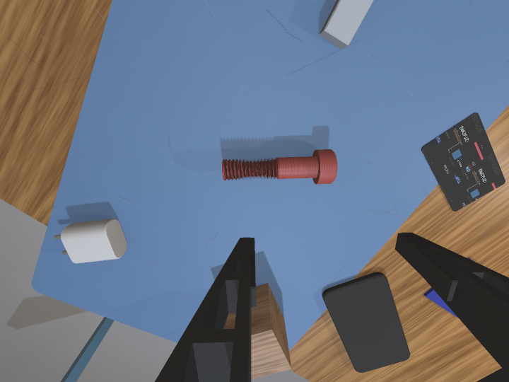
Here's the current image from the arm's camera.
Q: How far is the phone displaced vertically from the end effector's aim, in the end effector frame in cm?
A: Just 19.7 centimeters down.
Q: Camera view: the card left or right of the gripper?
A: Right, that's it.
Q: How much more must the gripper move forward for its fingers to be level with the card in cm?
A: Around 13.6 centimeters to go.
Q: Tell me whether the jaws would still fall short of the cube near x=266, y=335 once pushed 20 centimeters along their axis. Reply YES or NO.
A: NO
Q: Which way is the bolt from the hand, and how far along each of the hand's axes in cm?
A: Looks like 0.2 centimeters to the left, 0.5 centimeters up and 11.2 centimeters forward.
